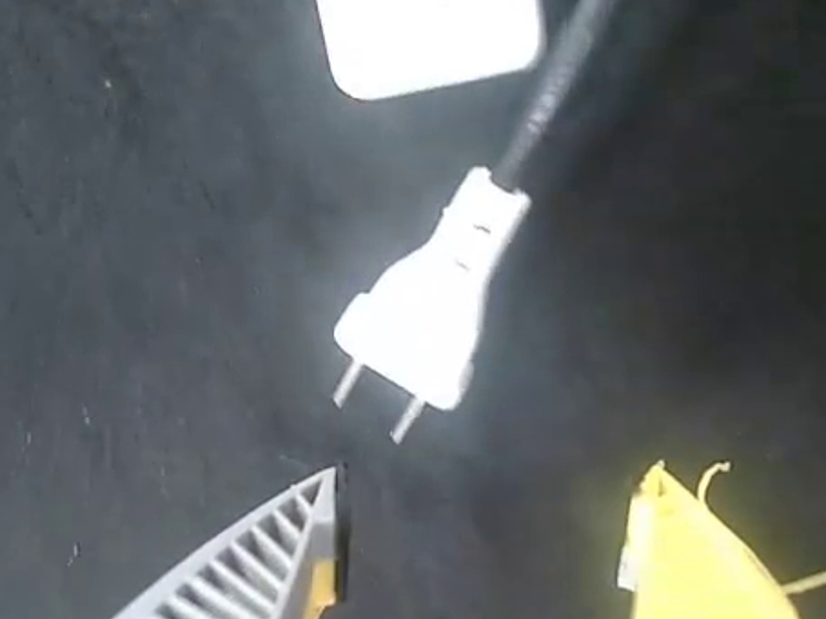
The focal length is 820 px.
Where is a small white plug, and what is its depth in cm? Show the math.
Pixel: (411, 329)
Edge pixels: (388, 378), (505, 191)
Size in the image = sqrt((505 - 388)^2 + (378 - 191)^2) = 221 px
Physical size: about 3.5 cm
Depth = focal length * physical size / size in the image = 820 * 3.5 / 221 = 13.0 cm
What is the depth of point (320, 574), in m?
0.111
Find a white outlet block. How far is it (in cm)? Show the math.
Pixel: (411, 20)
Edge pixels: (322, 26), (541, 26)
Size in the image = 541 - 322 = 219 px
Physical size: about 3.4 cm
Depth = focal length * physical size / size in the image = 820 * 3.4 / 219 = 12.7 cm
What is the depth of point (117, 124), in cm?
14.3
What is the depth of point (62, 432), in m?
0.168
